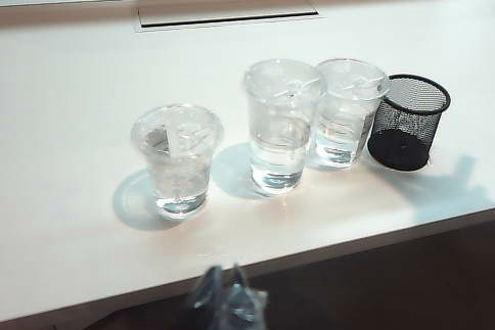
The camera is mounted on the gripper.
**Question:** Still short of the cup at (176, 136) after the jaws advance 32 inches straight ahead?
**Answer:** No

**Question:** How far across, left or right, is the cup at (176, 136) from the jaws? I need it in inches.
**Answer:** Left: 4 inches

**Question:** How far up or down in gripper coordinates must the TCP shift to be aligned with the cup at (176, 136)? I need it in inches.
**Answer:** Down: 8 inches

